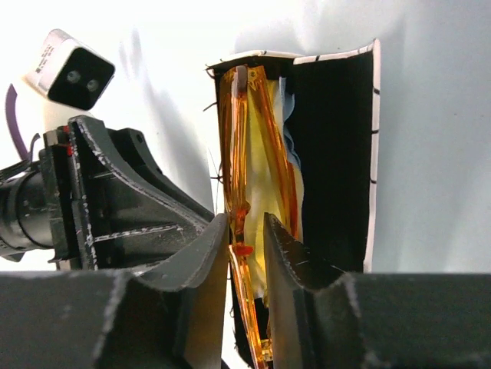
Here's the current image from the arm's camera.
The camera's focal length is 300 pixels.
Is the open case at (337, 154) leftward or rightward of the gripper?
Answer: right
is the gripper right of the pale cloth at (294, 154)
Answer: no
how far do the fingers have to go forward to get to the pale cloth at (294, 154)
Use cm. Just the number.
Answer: 0.9
